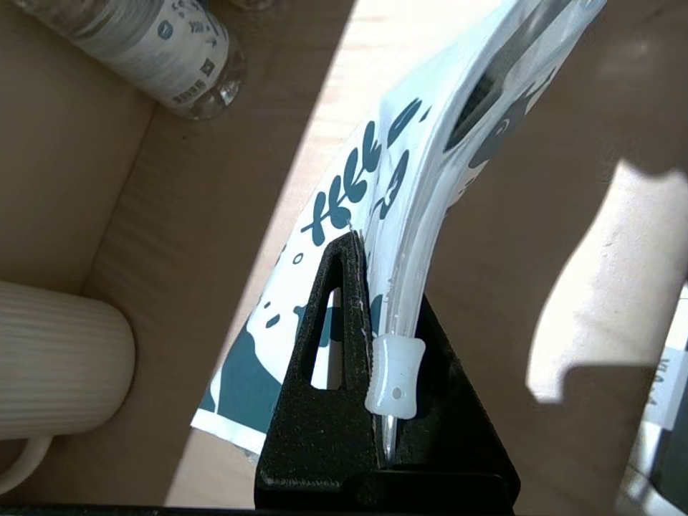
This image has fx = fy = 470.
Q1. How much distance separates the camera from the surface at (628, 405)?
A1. 20.0 cm

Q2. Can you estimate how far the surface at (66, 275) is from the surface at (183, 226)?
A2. 10.5 cm

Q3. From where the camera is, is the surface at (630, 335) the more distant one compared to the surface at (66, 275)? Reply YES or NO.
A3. NO

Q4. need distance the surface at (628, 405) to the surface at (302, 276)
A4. 15.7 cm

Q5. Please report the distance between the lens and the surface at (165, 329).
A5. 30.3 cm

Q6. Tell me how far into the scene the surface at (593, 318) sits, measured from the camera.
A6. 20.6 cm

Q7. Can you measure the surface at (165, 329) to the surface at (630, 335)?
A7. 26.0 cm

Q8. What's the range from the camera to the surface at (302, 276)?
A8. 13.8 cm

